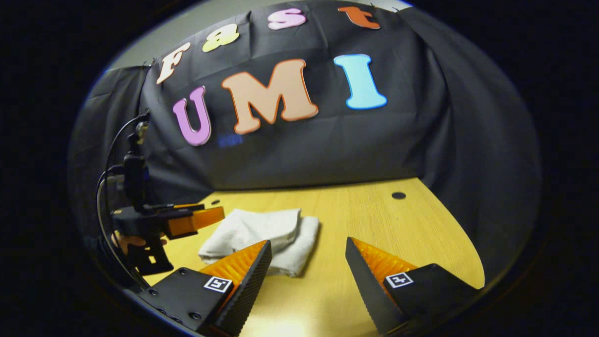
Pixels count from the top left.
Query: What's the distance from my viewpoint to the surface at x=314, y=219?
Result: Approximately 437 millimetres
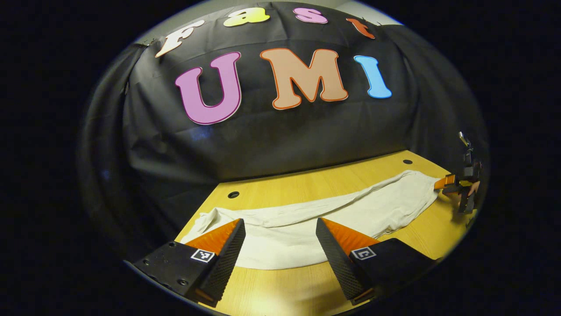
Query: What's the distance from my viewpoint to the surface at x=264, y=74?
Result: Approximately 417 millimetres
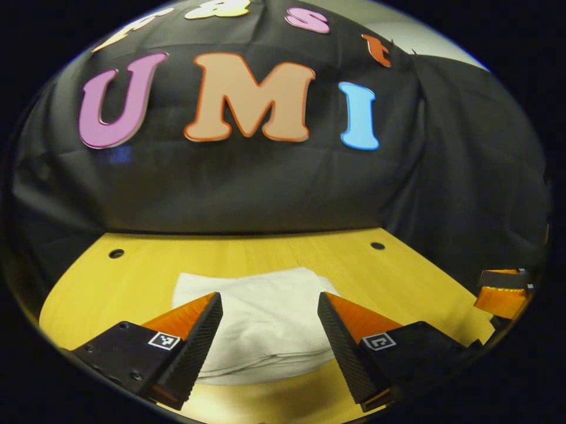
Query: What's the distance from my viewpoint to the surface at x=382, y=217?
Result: Approximately 655 millimetres
